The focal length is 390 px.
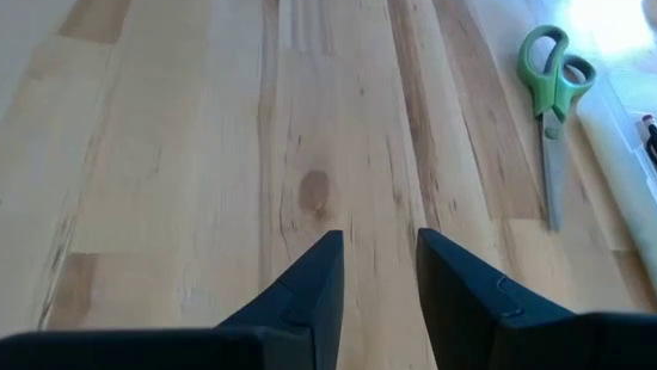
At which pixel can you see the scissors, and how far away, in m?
(554, 82), 0.301 m

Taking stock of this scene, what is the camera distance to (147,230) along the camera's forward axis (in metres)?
0.184

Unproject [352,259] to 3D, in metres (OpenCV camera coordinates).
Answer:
(0.013, 0.038, 0.202)

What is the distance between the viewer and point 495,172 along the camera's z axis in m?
0.254

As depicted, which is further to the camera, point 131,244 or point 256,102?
point 256,102

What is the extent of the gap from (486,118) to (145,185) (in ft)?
0.741

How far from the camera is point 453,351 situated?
0.077m

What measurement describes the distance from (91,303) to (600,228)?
295 mm

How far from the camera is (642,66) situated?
37.0 centimetres

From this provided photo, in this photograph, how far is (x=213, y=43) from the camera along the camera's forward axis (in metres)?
0.247

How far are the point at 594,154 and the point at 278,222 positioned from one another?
0.246 meters

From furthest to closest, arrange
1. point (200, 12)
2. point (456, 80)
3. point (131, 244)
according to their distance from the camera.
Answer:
point (456, 80)
point (200, 12)
point (131, 244)

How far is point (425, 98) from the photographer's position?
27.1 centimetres

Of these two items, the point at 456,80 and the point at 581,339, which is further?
the point at 456,80

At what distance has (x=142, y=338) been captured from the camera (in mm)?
36

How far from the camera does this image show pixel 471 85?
0.290 metres

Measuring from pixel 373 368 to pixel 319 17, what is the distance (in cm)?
23.4

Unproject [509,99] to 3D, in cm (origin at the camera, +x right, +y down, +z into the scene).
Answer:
(14.0, -6.6, 29.4)
